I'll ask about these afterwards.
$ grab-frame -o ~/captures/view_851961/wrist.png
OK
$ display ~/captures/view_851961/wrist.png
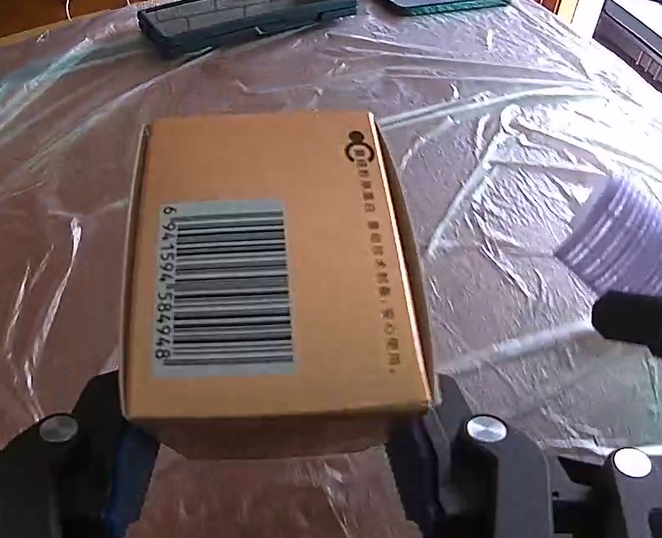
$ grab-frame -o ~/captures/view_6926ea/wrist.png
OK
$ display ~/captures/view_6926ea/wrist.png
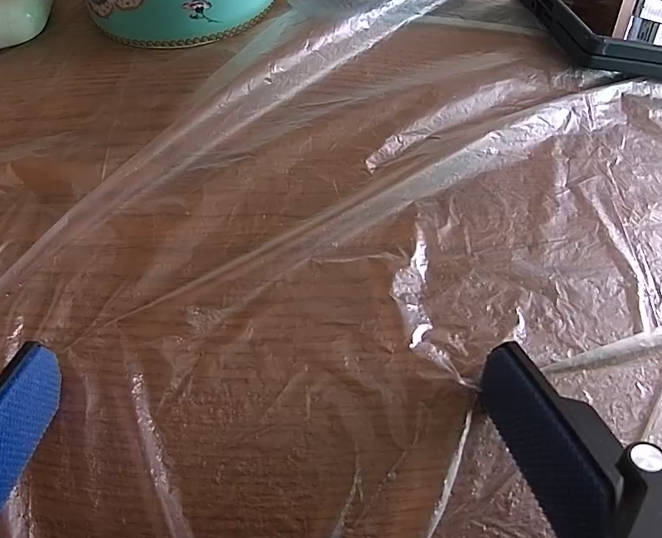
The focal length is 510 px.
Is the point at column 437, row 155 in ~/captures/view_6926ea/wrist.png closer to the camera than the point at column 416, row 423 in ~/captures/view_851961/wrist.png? No.
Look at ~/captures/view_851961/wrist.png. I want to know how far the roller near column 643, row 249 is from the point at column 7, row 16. 123.8 centimetres.
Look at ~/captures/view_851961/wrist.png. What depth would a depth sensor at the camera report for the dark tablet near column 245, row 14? 31.9 centimetres.
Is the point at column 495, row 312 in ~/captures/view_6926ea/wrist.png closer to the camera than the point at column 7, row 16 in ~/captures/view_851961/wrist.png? Yes.
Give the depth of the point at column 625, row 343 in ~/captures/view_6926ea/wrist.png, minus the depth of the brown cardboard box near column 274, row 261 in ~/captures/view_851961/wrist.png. 5.2 centimetres.
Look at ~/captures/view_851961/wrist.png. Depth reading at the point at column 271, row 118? 8.8 centimetres.
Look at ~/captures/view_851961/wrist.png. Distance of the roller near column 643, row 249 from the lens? 14.5 centimetres.
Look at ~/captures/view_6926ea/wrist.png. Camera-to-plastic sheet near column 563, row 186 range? 15.1 centimetres.
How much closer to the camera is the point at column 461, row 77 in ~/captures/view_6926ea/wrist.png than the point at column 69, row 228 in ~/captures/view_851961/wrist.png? 4.6 centimetres.
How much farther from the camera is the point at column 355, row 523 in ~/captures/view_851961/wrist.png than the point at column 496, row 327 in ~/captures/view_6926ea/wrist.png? 3.3 centimetres.
